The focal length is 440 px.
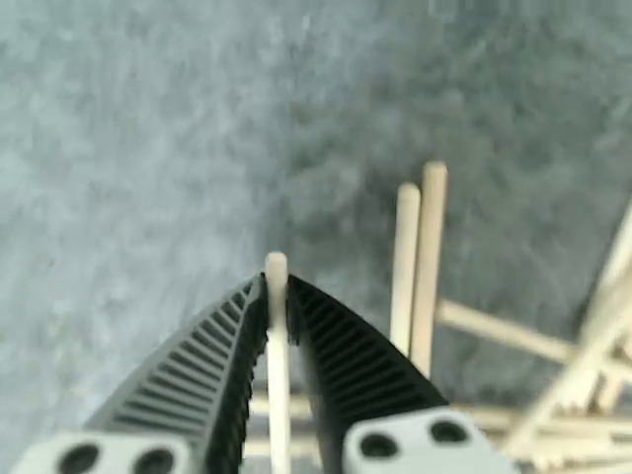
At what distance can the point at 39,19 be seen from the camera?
109 mm

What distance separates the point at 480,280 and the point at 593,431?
2.88 inches

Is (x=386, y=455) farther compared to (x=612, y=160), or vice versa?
(x=612, y=160)

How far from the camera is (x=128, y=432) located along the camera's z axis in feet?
0.261

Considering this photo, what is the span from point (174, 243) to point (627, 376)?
0.151 meters

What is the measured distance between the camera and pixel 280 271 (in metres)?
0.134

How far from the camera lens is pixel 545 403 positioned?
0.153m

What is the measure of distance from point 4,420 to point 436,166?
6.67 inches

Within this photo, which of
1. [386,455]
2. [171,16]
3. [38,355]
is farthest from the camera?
[38,355]

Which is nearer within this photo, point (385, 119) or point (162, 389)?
point (162, 389)

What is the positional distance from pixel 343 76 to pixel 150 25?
1.94 inches

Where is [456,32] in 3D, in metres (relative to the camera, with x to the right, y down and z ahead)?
(0.035, -0.053, 0.112)

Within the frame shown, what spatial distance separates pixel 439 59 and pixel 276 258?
70mm

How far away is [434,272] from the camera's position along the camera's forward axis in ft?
0.452

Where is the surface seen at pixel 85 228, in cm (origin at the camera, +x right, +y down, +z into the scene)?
(-6.6, -0.4, 12.9)

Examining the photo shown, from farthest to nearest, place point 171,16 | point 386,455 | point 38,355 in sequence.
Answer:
point 38,355 → point 171,16 → point 386,455

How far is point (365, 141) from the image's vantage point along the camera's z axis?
0.122m

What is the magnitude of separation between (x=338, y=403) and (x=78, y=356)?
0.330 ft

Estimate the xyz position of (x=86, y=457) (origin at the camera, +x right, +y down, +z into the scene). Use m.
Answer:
(-0.038, 0.035, 0.073)

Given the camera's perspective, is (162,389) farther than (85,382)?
No

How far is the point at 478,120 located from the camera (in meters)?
0.120

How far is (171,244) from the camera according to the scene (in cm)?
13.2

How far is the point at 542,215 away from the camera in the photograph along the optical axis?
0.131 meters
